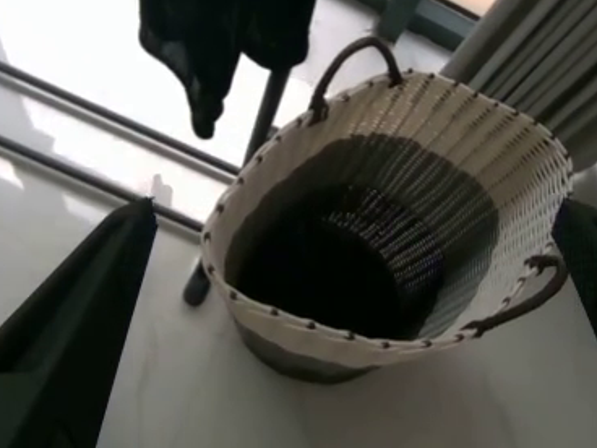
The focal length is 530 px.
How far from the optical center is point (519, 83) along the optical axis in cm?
140.0

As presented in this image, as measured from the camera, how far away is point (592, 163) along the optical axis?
153.2 cm

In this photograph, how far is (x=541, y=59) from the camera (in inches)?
52.23

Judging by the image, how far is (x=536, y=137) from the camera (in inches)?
37.69

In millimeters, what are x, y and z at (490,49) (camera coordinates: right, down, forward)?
(513, -466, 1383)

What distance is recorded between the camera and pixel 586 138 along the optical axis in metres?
1.480

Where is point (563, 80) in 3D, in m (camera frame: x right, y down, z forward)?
(0.695, -0.376, 1.350)

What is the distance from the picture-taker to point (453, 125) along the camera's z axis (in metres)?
0.951

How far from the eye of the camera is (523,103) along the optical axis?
142.6 cm

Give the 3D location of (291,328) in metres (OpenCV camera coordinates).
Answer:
(-0.008, 0.126, 0.632)

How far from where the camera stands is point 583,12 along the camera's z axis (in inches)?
47.46

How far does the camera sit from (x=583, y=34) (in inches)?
48.86
